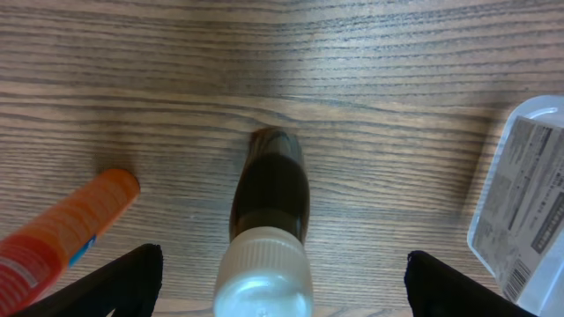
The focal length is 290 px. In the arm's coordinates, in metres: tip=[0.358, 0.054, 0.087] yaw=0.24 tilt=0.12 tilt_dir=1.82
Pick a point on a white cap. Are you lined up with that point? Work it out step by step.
White cap: pixel (264, 271)
Where the gripper would land: (280, 260)
Offset right in the image ≈ -0.004 m
Offset up in the image ≈ 0.006 m, ignoring height (the point only appears below the landing spot because of the viewpoint)
Image right, in the arm's axes = (cos(yaw), sin(yaw)) = (cos(0.24), sin(0.24)) = (0.971, 0.238)
Image up, in the arm's axes = (-sin(yaw), cos(yaw)) = (-0.238, 0.971)
Move = offset right × image right + offset up × image up = -0.004 × (0.971, 0.238) + 0.006 × (-0.238, 0.971) = (-0.005, 0.005) m
Target = tip + move = (0.358, 0.054) + (-0.005, 0.005) = (0.353, 0.059) m
Length of the move = √((-0.005)² + 0.005²) = 0.007 m
Lined up (within 0.02 m)? 0.007 < 0.02, so yes
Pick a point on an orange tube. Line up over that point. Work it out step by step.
Orange tube: pixel (62, 232)
Where the gripper would land: (280, 260)
Offset right in the image ≈ -0.098 m
Offset up in the image ≈ -0.010 m, ignoring height (the point only appears above the landing spot because of the viewpoint)
Image right, in the arm's axes = (cos(yaw), sin(yaw)) = (cos(0.24), sin(0.24)) = (0.971, 0.238)
Image up, in the arm's axes = (-sin(yaw), cos(yaw)) = (-0.238, 0.971)
Move = offset right × image right + offset up × image up = -0.098 × (0.971, 0.238) + (-0.010) × (-0.238, 0.971) = (-0.093, -0.033) m
Target = tip + move = (0.358, 0.054) + (-0.093, -0.033) = (0.265, 0.021) m
Length of the move = √((-0.093)² + (-0.033)²) = 0.099 m
Lined up before moving (within 0.02 m)? 0.099 ≥ 0.02, so no
